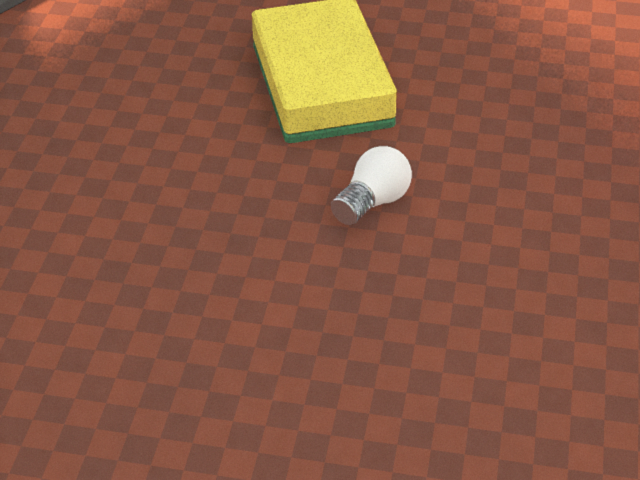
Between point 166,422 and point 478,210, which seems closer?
point 166,422

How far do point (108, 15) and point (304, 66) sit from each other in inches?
6.29

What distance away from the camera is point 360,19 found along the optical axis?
0.74 m

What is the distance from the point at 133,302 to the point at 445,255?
0.16 m

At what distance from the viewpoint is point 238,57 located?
75.7 centimetres

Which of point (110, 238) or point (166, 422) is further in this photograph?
point (110, 238)

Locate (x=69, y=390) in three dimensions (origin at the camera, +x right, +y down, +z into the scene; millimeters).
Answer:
(-115, 69, 571)

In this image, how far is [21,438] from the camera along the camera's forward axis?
1.809ft

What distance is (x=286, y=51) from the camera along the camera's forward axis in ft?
2.35

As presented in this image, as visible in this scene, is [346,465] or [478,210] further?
[478,210]

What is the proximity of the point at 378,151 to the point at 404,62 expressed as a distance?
4.90 inches

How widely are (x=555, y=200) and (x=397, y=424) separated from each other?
0.17m

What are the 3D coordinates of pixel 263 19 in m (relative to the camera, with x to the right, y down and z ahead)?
(-0.034, -0.131, 0.739)

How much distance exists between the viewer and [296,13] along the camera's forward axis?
2.438 feet

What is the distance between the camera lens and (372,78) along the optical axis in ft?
2.28

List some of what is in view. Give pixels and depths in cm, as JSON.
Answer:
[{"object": "bulb", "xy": [373, 184], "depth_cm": 63.7}]

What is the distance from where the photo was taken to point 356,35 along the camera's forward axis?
0.73m

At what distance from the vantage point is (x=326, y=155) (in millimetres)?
689
